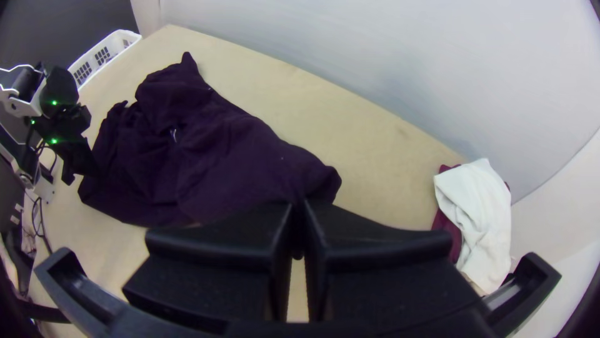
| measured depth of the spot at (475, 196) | 0.275 m. |
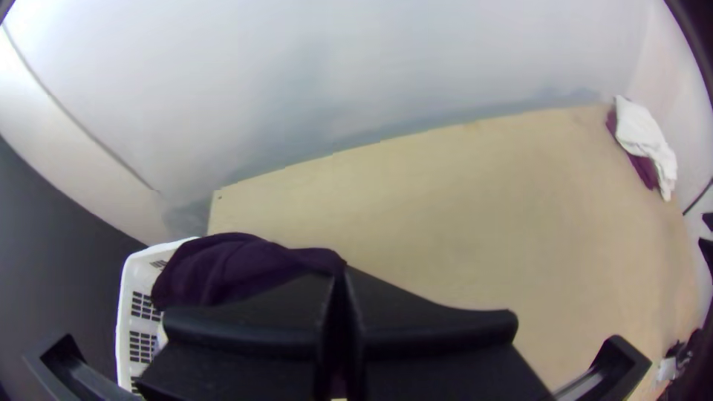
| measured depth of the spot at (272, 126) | 0.583 m. |
